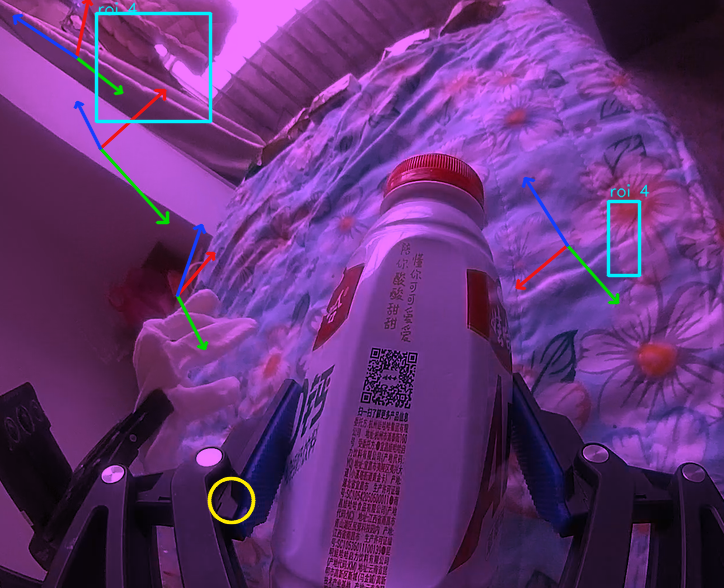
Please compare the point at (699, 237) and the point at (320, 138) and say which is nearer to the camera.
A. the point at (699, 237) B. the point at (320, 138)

A

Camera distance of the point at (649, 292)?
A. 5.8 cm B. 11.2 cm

B

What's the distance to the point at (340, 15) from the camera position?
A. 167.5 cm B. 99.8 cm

A

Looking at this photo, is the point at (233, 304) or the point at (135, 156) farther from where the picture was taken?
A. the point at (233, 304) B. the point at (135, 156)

B

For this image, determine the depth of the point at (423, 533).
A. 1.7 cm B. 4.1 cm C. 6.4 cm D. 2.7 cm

C

